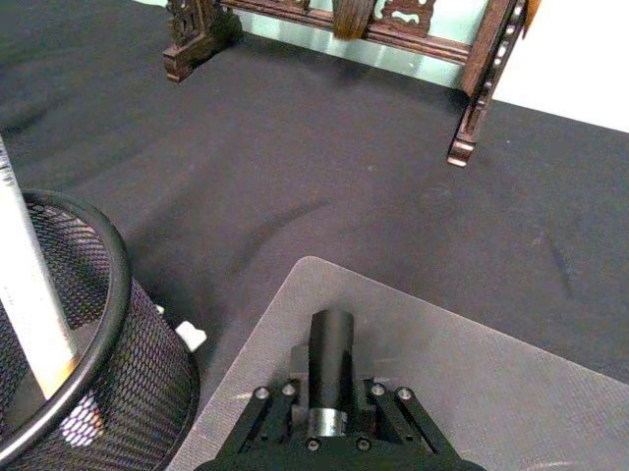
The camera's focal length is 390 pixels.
- Estimate how far from the lens the point at [88, 139] is.
- 0.290m.
- I need to know which is nearer the camera, the point at [449, 286] or the point at [556, 420].
- The point at [556, 420].
- From where the camera is, is the point at [530, 32] the more distant one compared to the point at [551, 255]?
- Yes.
- Please report the distance between the lens and the point at [614, 20].
- 0.256m.
- How far does the point at [530, 32] sit from the point at [449, 286]?
- 0.208m.
- So how far away from us is the point at [598, 232] in this picture?
- 0.238m.
